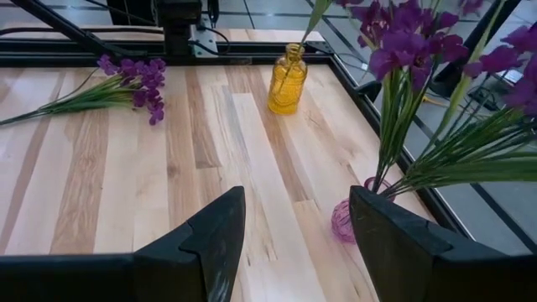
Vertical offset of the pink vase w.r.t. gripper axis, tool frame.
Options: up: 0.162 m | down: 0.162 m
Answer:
down: 0.162 m
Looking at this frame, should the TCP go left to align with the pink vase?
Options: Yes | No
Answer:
No
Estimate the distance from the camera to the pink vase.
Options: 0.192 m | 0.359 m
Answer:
0.359 m
